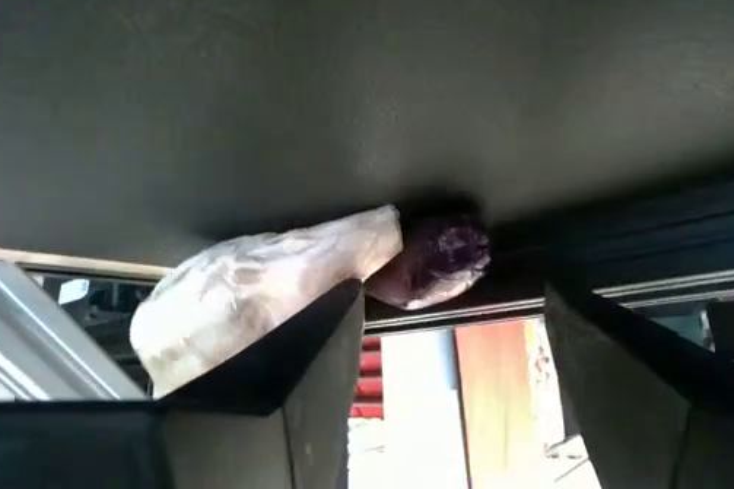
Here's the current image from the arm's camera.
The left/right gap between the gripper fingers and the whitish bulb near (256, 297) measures 0.050 metres left.
